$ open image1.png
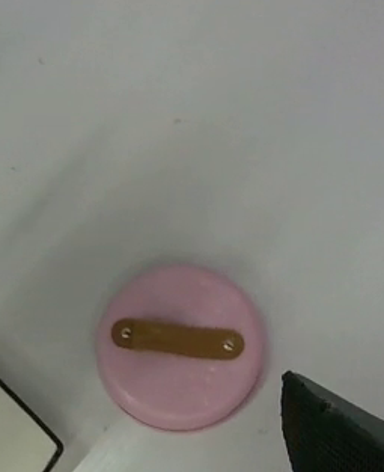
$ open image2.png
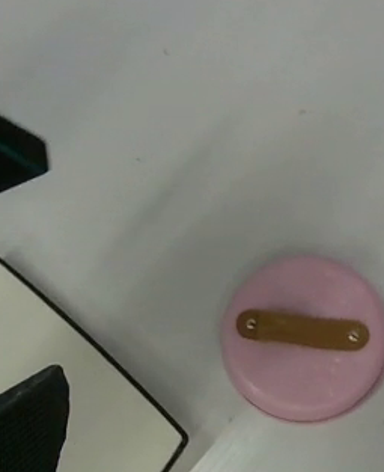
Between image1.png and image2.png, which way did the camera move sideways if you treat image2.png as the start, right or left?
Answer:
Right.
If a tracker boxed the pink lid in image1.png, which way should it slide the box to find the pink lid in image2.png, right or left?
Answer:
Right.
